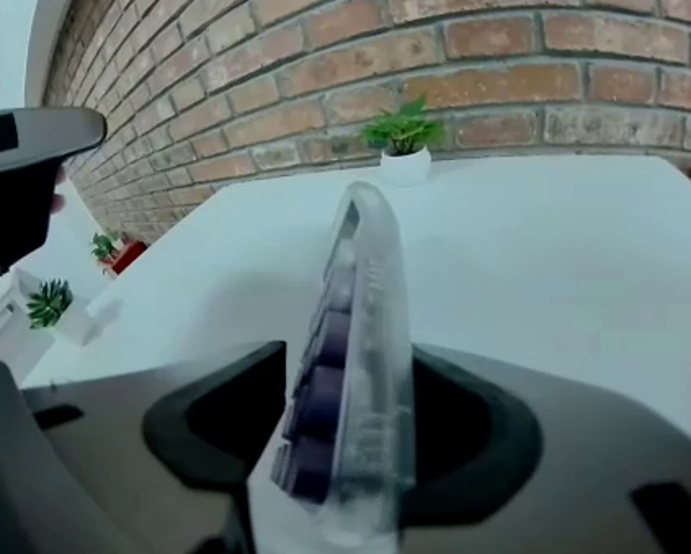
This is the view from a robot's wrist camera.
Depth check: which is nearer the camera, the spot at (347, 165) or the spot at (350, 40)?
The spot at (350, 40).
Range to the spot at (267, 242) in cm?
That's 28.1cm.
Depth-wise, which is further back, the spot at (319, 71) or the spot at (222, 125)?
The spot at (222, 125) sits farther back.
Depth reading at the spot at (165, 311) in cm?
Somewhere near 24.2cm.
